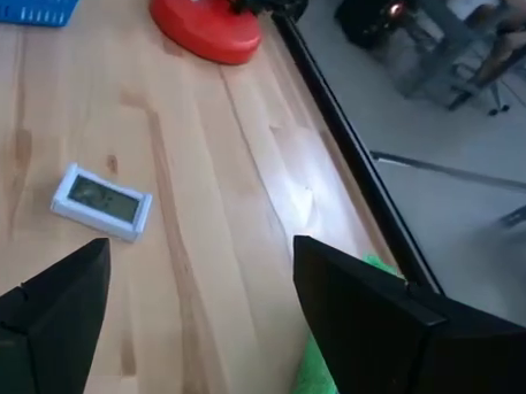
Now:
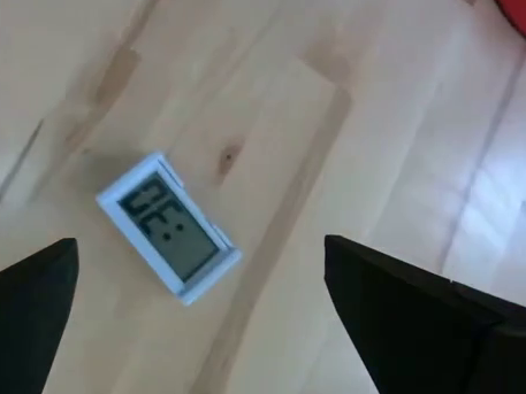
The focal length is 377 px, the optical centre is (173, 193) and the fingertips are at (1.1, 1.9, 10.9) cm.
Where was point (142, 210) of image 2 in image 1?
[83, 196]
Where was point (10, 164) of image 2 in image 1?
out of view
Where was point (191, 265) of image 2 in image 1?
[130, 213]
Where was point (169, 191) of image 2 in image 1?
[91, 181]
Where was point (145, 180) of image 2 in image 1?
[75, 180]
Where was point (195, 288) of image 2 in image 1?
[139, 222]
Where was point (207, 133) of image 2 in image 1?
[93, 154]
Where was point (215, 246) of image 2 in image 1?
[135, 200]
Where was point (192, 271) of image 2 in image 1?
[132, 215]
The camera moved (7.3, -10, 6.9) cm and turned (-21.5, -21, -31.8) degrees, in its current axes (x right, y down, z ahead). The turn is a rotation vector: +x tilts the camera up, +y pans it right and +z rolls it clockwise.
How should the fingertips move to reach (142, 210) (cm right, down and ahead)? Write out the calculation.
Match in image 1: (83, 196)
Lens distortion: small
With the camera's turn undone = (83, 196) rotated by (21.5, 21, 31.8) degrees = (270, 42)
Parallax in y = 42 - 210 = -168 px
Pixels from centre = 42 - 193 = -151 px
Depth = (focal length × move down - pixels from centre × move ahead) / parallax = (377 × (-10) - (-151) × 6.9) / (-168) = (-3770 - (-1041.9)) / (-168) = -2728.1 / (-168) = 16.2 cm
Right of the camera = (x - centre x) × depth / focal length = (142 - 173) × 16.2 / 377 = -1.3 cm
Down from the camera = (y - centre y) × depth / focal length = (210 - 193) × 16.2 / 377 = 0.7 cm
From the fingertips = (right, down, depth) - fingertips = (-1.3, 0.7, 16.2) - (1.1, 1.9, 10.9) = (-2.4, -1.2, 5.3) cm
Would closing now pinch that exact spot? no
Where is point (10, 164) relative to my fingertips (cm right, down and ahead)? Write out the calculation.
Match in image 1: out of view, so can't triangulate
Estimated depth ≈ 16.3 cm
Right of the camera = (x - centre x) × depth / focal length = (10 - 173) × 16.3 / 377 = -7.0 cm
Down from the camera = (y - centre y) × depth / focal length = (164 - 193) × 16.3 / 377 = -1.3 cm
From the fingertips = (right, down, depth) - fingertips = (-7.0, -1.3, 16.3) - (1.1, 1.9, 10.9) = (-8.1, -3.2, 5.4) cm
Would closing now pinch that exact spot? no
